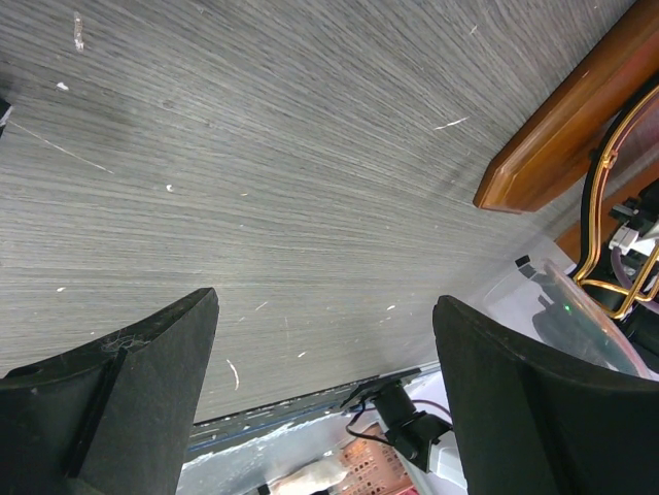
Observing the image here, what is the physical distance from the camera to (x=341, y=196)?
23.6 centimetres

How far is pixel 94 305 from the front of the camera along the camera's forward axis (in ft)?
0.669

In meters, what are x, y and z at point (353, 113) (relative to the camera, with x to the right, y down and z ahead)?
(0.011, -0.063, 0.190)

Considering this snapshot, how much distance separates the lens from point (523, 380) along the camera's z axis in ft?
0.263

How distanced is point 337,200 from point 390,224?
0.067 metres

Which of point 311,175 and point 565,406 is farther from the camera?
point 311,175

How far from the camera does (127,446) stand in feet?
0.276

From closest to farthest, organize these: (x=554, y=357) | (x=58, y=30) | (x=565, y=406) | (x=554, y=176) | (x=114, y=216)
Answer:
(x=565, y=406) → (x=554, y=357) → (x=58, y=30) → (x=114, y=216) → (x=554, y=176)

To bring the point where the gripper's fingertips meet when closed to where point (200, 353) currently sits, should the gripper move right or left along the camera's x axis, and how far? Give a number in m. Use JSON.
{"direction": "left", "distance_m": 0.040}

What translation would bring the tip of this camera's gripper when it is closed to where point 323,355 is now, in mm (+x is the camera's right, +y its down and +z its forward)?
(-4, 100, 295)

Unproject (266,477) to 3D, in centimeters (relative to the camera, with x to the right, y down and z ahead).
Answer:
(-14.0, 50.7, 88.8)

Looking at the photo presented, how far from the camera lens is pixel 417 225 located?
312 mm

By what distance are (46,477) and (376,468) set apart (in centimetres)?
115.3

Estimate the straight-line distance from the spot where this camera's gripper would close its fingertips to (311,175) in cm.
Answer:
8.1

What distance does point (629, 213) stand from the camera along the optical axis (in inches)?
15.22

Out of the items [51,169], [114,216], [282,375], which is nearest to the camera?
[51,169]

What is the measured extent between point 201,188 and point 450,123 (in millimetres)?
144

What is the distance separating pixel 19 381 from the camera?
63 mm

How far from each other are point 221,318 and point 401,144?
0.162 meters

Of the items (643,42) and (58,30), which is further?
(643,42)

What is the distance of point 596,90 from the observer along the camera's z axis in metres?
0.255

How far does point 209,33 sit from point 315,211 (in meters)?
0.118

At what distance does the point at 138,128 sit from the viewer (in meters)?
0.144

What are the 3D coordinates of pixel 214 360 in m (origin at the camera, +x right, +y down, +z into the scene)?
(-0.091, 0.089, 0.321)

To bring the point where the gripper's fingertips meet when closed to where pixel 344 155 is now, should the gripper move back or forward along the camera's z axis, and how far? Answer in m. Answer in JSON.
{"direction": "forward", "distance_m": 0.059}

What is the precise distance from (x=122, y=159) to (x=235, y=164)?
0.152 ft

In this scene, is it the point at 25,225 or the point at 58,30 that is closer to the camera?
the point at 58,30
